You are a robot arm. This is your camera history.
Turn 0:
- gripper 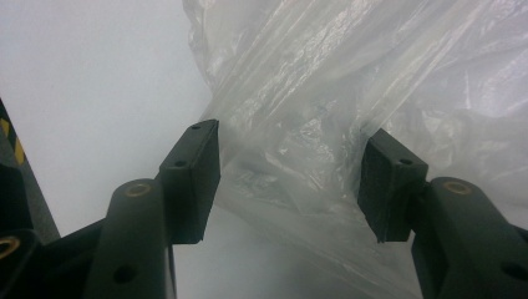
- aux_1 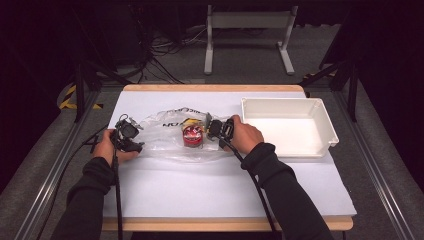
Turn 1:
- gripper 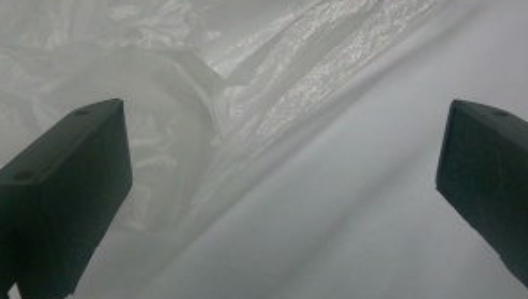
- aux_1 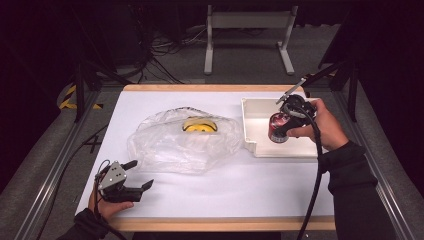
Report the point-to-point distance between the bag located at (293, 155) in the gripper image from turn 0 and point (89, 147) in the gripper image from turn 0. 11.3 cm
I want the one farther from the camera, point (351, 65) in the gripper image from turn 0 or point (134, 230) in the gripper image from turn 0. point (351, 65) in the gripper image from turn 0
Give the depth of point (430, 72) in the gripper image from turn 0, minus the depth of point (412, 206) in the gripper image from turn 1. -3.9 cm
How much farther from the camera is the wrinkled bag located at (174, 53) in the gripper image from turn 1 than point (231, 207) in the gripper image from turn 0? 6.0 cm
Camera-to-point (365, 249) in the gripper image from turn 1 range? 12.9 cm
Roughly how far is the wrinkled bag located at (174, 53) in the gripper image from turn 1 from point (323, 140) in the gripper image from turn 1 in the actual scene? 8.6 cm
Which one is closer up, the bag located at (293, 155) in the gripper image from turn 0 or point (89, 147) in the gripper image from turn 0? the bag located at (293, 155) in the gripper image from turn 0
